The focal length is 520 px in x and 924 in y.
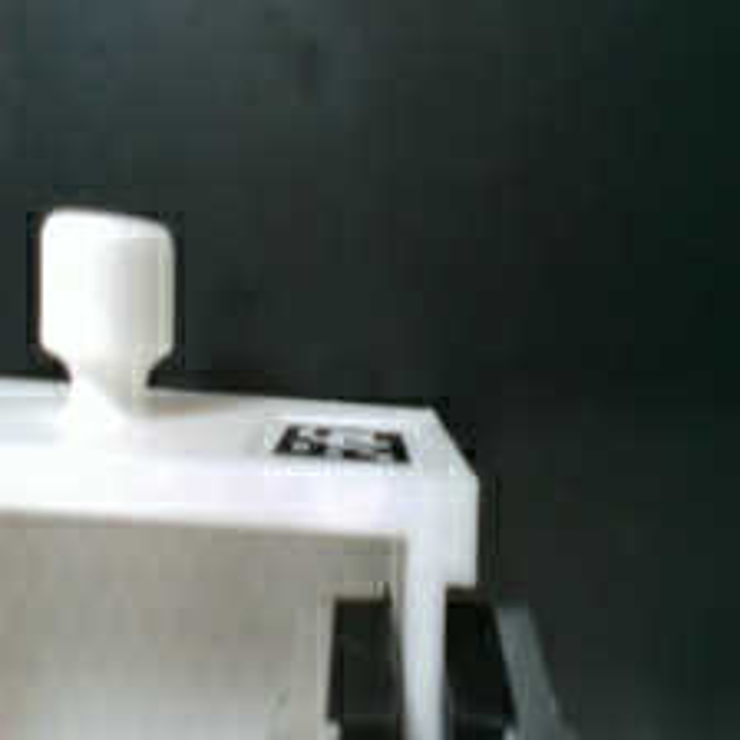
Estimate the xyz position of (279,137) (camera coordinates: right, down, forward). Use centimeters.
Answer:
(-2.0, -2.7, 10.9)

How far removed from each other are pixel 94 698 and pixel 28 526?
0.068 feet

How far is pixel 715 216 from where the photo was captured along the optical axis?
105mm

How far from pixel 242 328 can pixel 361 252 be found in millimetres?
27

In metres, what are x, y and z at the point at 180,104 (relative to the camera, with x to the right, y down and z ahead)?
(-0.041, -0.031, 0.110)

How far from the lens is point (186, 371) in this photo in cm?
11.3

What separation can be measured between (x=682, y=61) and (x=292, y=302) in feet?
0.272

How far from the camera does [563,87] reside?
105mm

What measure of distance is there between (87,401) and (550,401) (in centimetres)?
8.4

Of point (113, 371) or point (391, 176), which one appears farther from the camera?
point (391, 176)

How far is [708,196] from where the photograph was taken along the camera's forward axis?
105mm

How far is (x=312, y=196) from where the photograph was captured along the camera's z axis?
109 mm

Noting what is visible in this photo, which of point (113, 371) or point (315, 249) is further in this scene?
point (315, 249)

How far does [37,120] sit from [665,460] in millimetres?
138

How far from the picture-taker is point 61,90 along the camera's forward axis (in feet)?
0.364

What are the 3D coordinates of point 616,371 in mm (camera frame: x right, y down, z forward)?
(49, 1, 108)

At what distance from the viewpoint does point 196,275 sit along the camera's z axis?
0.111 meters

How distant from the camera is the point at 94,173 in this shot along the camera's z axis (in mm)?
111

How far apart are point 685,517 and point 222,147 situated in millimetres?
106

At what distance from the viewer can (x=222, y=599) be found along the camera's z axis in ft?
0.304
